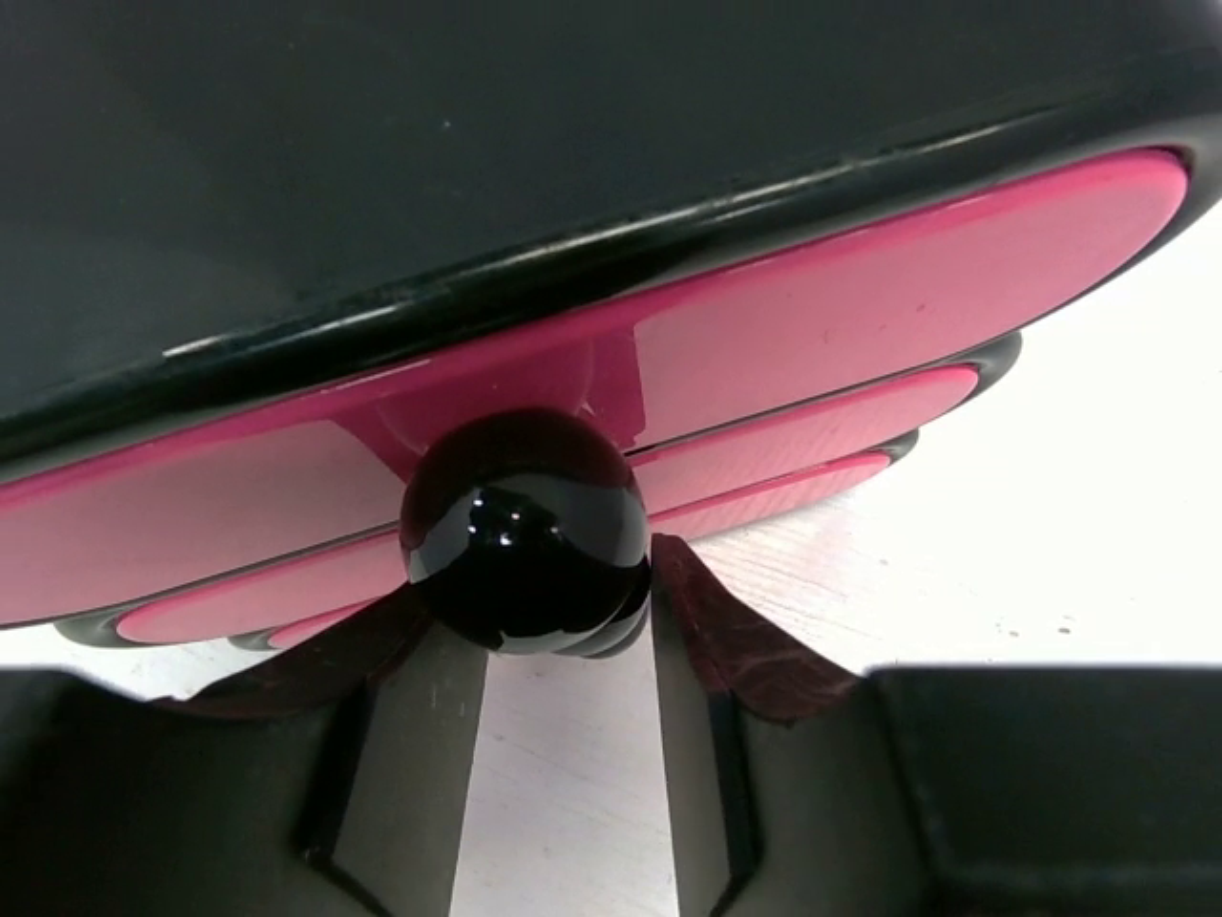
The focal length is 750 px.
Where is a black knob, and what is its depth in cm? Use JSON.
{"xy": [524, 533], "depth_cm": 8.7}
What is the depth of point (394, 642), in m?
0.09
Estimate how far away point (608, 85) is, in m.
0.07
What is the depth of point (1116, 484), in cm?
23.9
